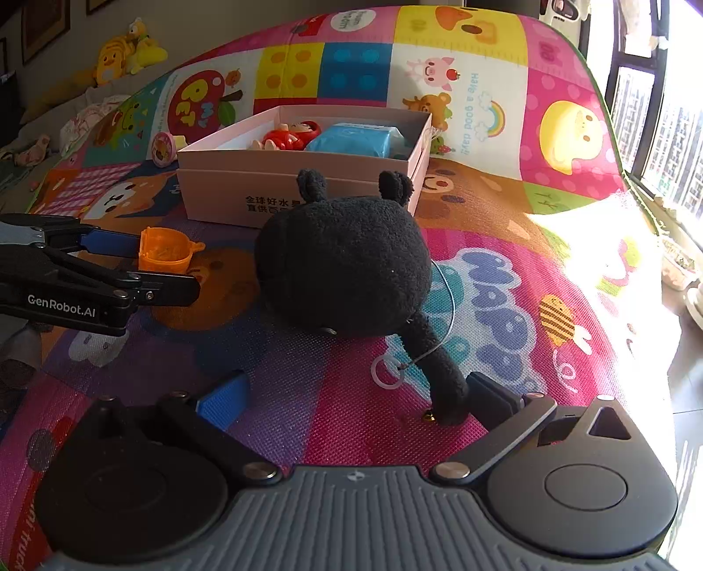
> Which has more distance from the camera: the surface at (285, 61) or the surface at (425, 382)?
Between the surface at (285, 61) and the surface at (425, 382), the one that lies farther from the camera is the surface at (285, 61).
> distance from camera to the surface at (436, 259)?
The camera is separated from the surface at (436, 259) by 22.7 cm.
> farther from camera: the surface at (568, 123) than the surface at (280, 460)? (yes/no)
yes
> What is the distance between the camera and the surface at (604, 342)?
The surface at (604, 342) is at a depth of 18.2 cm.
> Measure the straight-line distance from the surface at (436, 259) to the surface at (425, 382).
In the real scene, the surface at (436, 259) and the surface at (425, 382) are separated by 10.1 cm, point to point.
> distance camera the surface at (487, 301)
The surface at (487, 301) is at a depth of 19.4 cm.
